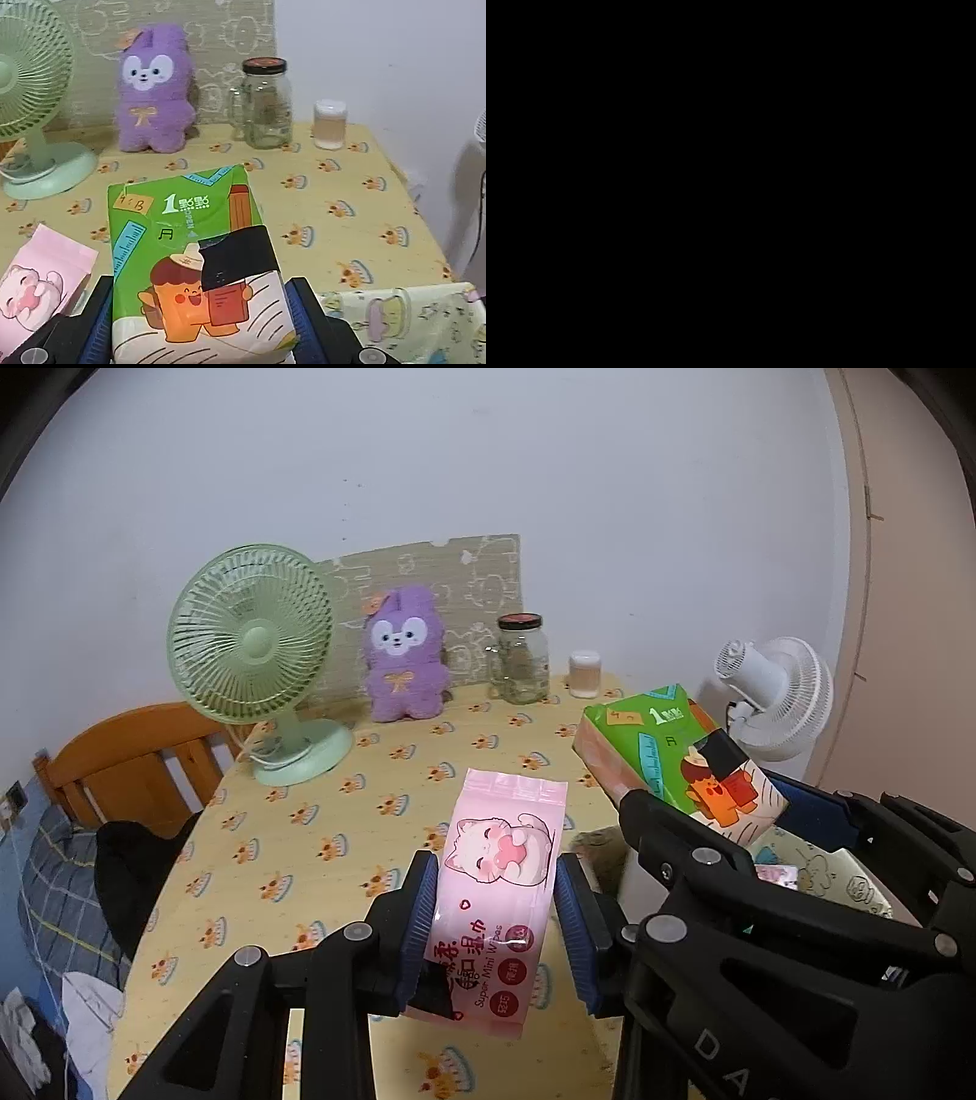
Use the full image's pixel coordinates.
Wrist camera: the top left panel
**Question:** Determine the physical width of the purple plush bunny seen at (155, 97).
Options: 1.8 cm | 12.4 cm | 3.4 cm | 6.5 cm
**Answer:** 12.4 cm

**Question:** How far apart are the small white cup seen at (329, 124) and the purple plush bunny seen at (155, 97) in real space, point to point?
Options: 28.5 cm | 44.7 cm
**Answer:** 28.5 cm

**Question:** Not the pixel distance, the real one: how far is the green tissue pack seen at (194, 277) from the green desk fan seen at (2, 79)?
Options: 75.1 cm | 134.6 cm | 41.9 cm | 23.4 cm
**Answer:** 41.9 cm

